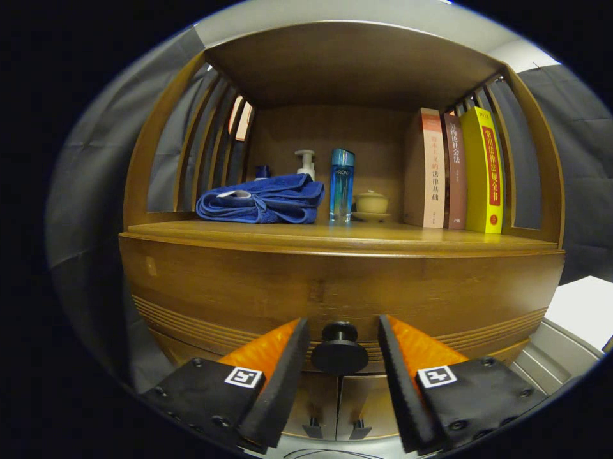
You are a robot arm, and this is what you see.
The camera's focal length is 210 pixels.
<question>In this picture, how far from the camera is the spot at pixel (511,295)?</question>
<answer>~0.128 meters</answer>
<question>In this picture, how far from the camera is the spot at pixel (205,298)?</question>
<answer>~0.173 meters</answer>
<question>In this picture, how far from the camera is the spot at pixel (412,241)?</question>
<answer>~0.153 meters</answer>
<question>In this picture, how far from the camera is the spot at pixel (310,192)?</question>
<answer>~0.342 meters</answer>
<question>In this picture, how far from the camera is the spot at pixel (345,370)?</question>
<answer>~0.115 meters</answer>
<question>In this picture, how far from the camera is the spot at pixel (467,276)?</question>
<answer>~0.136 meters</answer>
